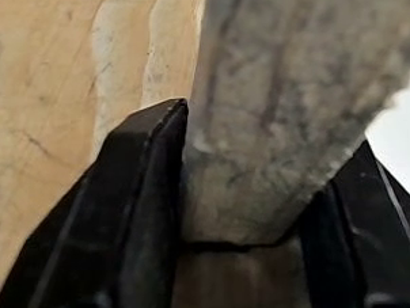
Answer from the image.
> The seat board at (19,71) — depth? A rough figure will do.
Approximately 11 centimetres
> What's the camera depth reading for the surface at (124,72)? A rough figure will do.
Approximately 11 centimetres
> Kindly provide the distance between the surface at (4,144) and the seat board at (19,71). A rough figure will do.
Approximately 2 centimetres
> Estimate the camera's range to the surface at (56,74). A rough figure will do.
Approximately 11 centimetres
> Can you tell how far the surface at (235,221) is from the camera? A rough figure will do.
Approximately 8 centimetres
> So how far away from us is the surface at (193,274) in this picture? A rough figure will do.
Approximately 9 centimetres
